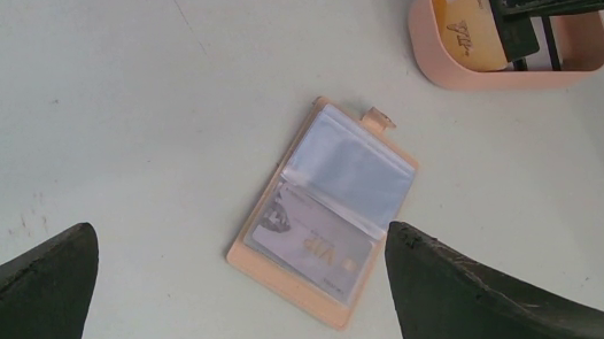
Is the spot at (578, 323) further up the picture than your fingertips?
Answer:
no
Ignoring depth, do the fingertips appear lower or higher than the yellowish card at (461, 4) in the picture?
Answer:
lower
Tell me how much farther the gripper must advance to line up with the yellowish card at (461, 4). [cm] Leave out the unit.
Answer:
31.4
